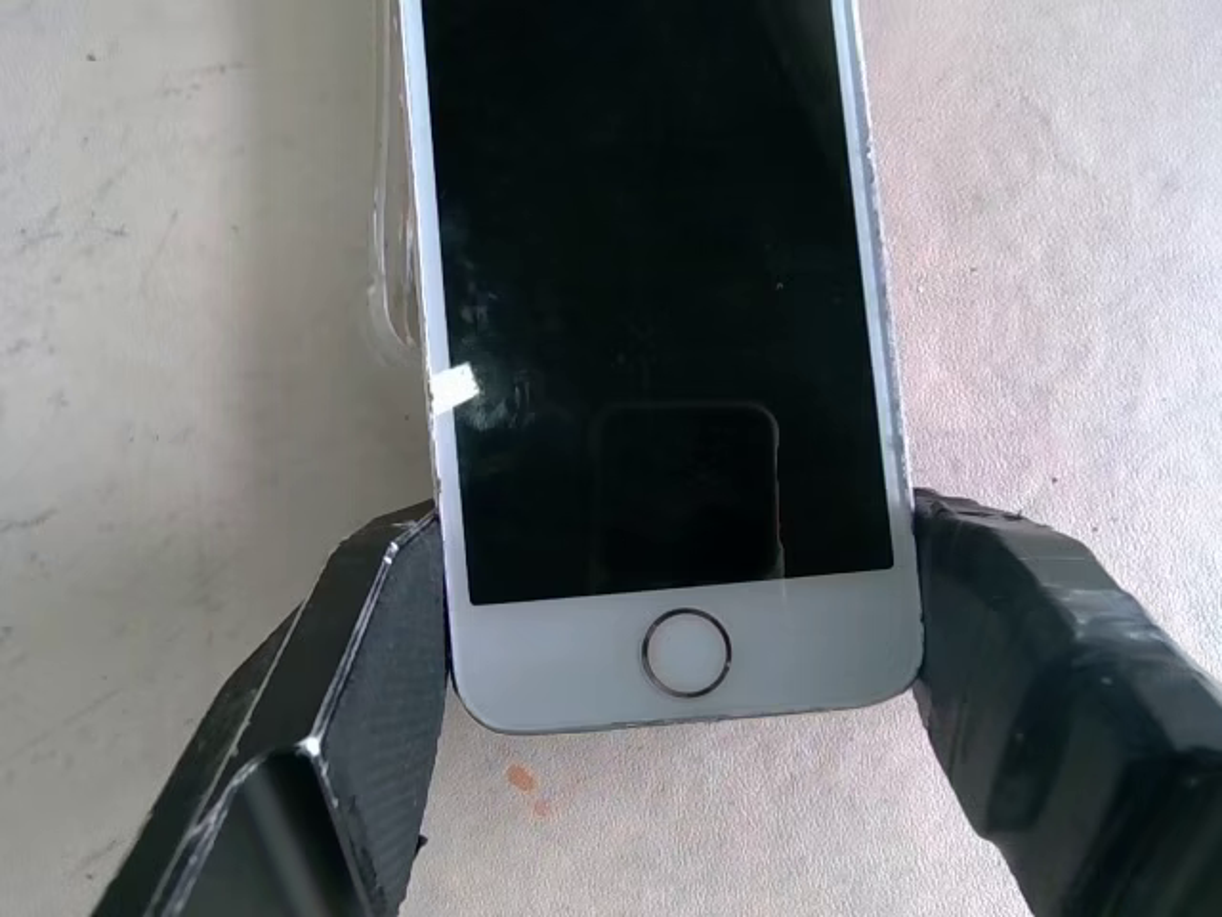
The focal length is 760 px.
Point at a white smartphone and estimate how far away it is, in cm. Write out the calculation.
Pixel: (676, 501)
Endpoints: (428, 372), (888, 331)
Apparent size = √((888 - 428)² + (372 - 331)²) = 462 px
Actual size ≈ 5.5 cm
Depth = focal length × actual size / apparent size = 760 × 5.5 / 462 = 9.0 cm
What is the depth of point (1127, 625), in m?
0.062
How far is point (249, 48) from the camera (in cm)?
11.3
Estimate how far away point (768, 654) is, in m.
0.087
